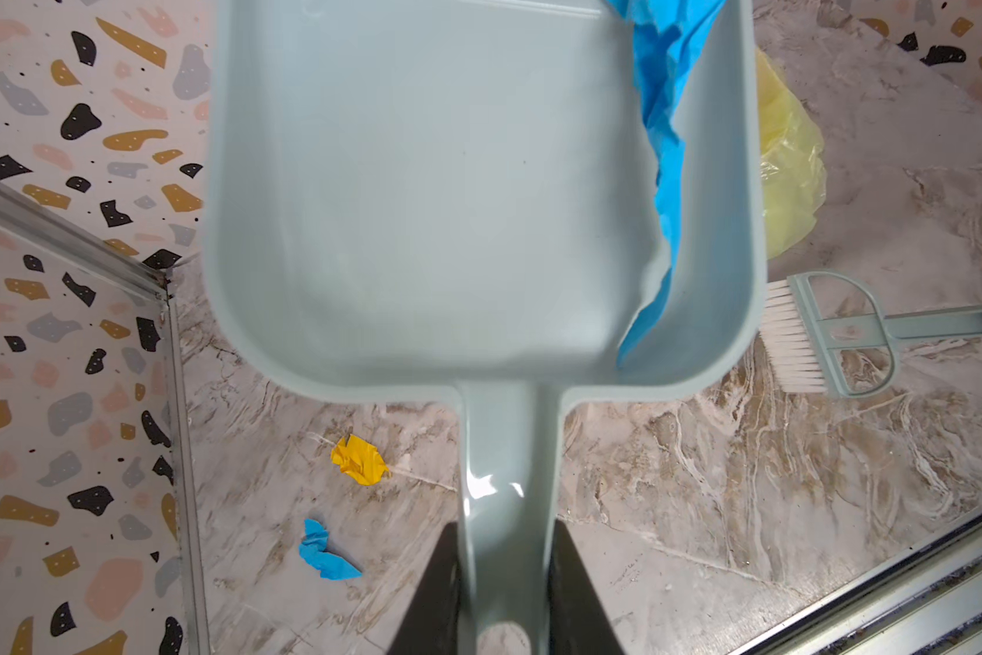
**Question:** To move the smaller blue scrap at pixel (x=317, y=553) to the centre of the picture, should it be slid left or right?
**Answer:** Right

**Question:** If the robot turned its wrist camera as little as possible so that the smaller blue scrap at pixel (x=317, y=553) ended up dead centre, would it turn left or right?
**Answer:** Left

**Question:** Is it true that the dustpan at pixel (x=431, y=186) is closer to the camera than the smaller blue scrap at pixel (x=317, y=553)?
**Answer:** Yes

